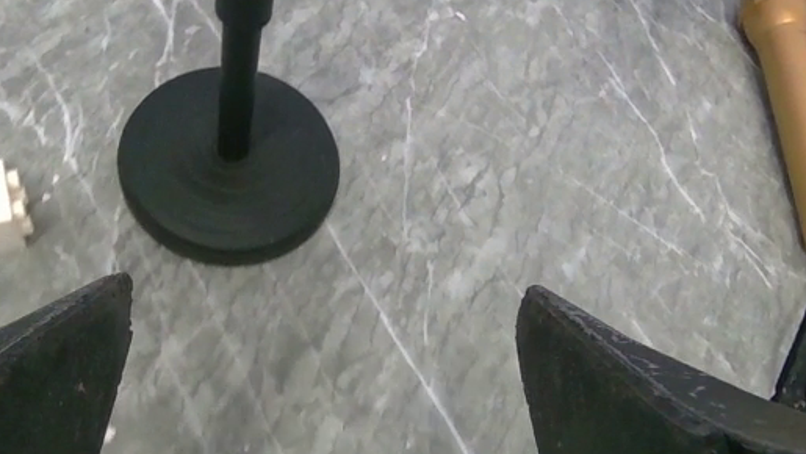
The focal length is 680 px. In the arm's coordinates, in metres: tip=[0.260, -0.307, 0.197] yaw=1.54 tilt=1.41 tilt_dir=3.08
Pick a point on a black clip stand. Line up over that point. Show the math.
Black clip stand: at (226, 149)
Spot straight below the gripper: (254, 450)
Error right in the picture ≈ -0.028 m
Error up in the picture ≈ 0.137 m
Picture right, in the arm's axes = (cos(yaw), sin(yaw)) = (cos(1.54), sin(1.54)) = (0.031, 1.000)
Picture up, in the arm's axes = (-sin(yaw), cos(yaw)) = (-1.000, 0.031)
Move = error right · picture right + error up · picture up = -0.028 · (0.031, 1.000) + 0.137 · (-1.000, 0.031) = (-0.138, -0.024) m
Target = tip + move = (0.260, -0.307) + (-0.138, -0.024) = (0.122, -0.331) m
Distance to move = √((-0.138)² + (-0.024)²) = 0.140 m
Lined up to begin with (within 0.02 m)? 0.140 ≥ 0.02, so no
